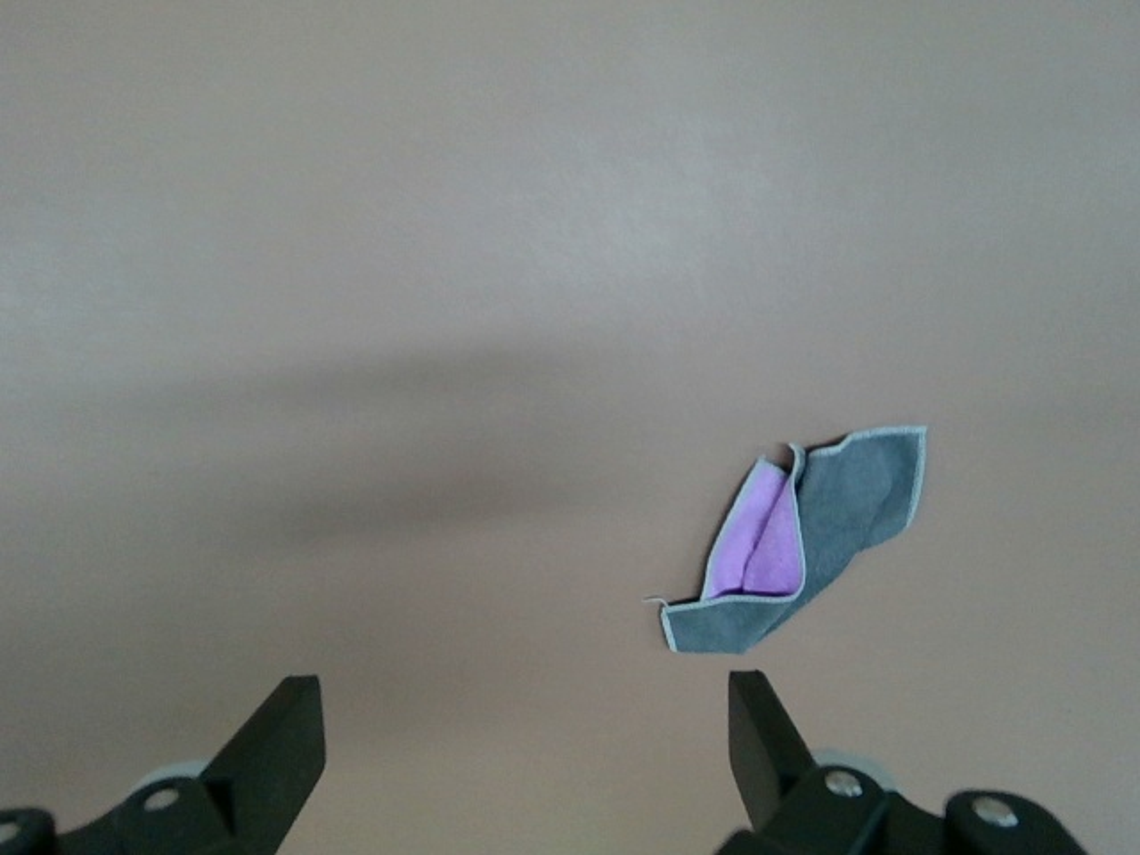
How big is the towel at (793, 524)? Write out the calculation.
Real size: about 27.6 cm
Edges: (660, 628), (920, 426)
Size in the image = sqrt((920 - 660)^2 + (628 - 426)^2) = 329 px
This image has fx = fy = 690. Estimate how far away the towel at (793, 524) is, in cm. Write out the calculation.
Depth = focal length * real size / size in the image = 690 * 27.6 / 329 = 57.9 cm
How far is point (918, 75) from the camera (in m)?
0.521
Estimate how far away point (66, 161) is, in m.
0.498
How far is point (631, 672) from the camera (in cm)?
60.0
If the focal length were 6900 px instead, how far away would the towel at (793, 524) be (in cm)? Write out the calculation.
Depth = focal length * real size / size in the image = 6900 * 27.6 / 329 = 578.8 cm
